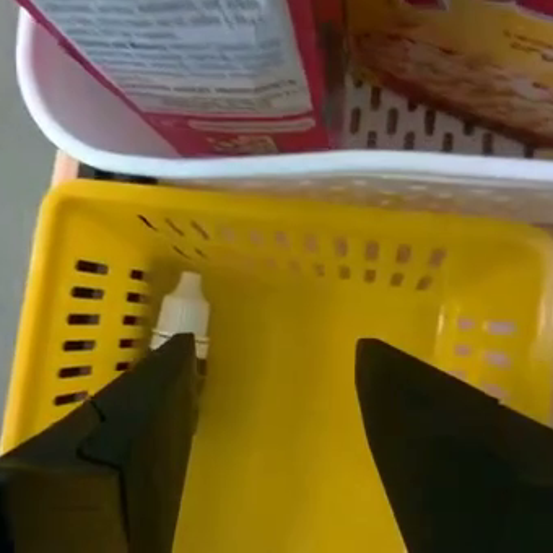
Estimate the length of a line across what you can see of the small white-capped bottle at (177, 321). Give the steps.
Physical size ≈ 1.5 cm
Edge pixels: (158, 320), (207, 324)
Apparent size = √((207 - 158)² + (324 - 320)²) = 49 px
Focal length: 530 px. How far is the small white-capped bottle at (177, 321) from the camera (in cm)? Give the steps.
Distance = focal length · physical size / apparent size = 530 · 1.5 / 49 = 16.2 cm
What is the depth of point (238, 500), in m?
0.160
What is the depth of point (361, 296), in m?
0.153
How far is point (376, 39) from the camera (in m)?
0.129
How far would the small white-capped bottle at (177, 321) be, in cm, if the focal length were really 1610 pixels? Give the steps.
Distance = focal length · physical size / apparent size = 1610 · 1.5 / 49 = 49.3 cm
